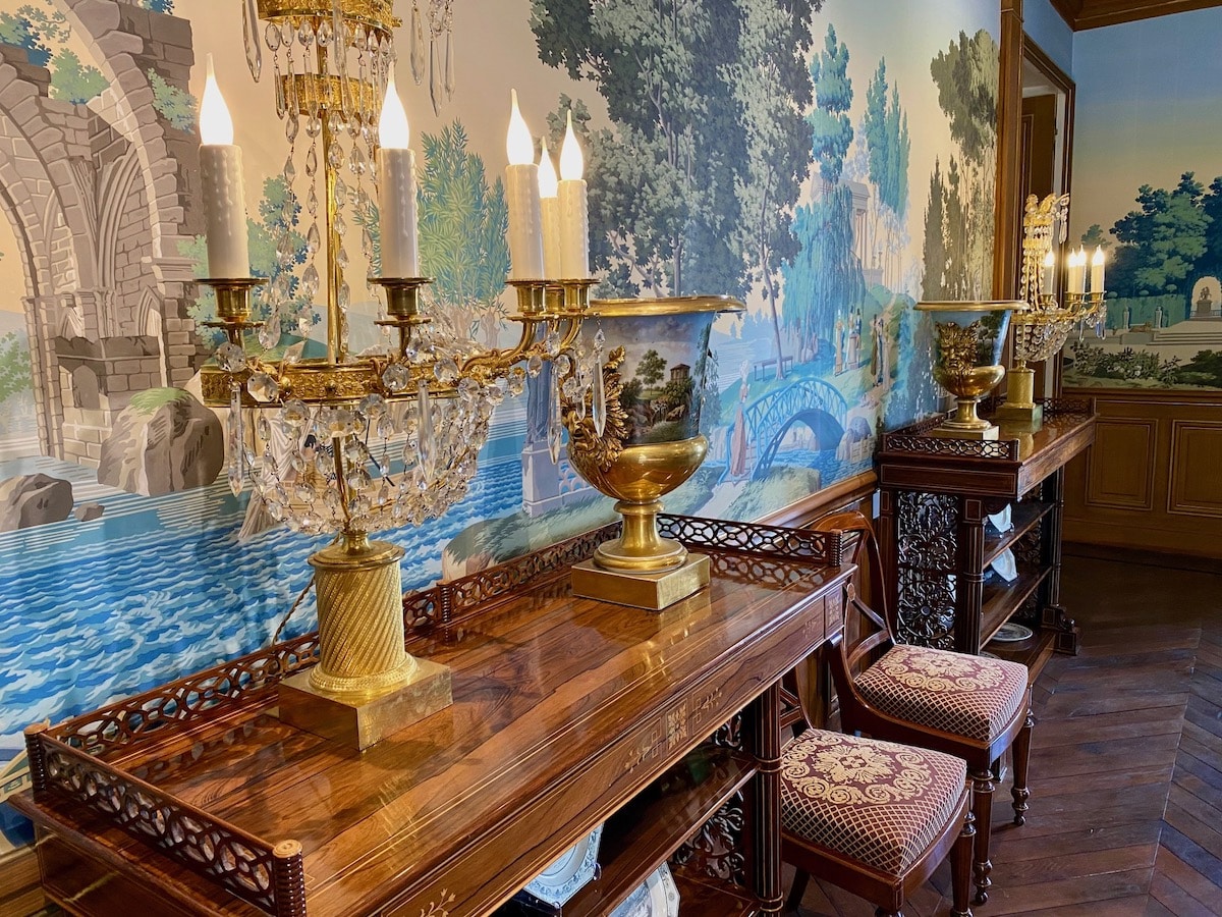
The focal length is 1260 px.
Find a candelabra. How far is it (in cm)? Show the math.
Position in the image: (1045, 302)
Edge pixels: (1028, 424), (1064, 195)
Apparent span = sqrt((1064 - 1028)**2 + (424 - 195)**2) = 232 px
Physical span ~ 79.5 cm
Distance from the camera = focal length * physical span / apparent span = 1260 * 79.5 / 232 = 431.8 cm
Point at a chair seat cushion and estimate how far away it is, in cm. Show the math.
Position in the image: (869, 797)
Edge pixels: (781, 783), (957, 812)
Apparent span = sqrt((957 - 781)**2 + (812 - 783)**2) = 178 px
Physical span ~ 35.9 cm
Distance from the camera = focal length * physical span / apparent span = 1260 * 35.9 / 178 = 254.1 cm
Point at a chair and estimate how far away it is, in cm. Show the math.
Position in the image: (930, 695)
Edge pixels: (817, 522), (1025, 819)
Apparent span = sqrt((1025 - 817)**2 + (819 - 522)**2) = 363 px
Physical span ~ 87.2 cm
Distance from the camera = focal length * physical span / apparent span = 1260 * 87.2 / 363 = 302.7 cm
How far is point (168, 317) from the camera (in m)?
1.772
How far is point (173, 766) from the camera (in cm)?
166.3
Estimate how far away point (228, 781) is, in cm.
163.7
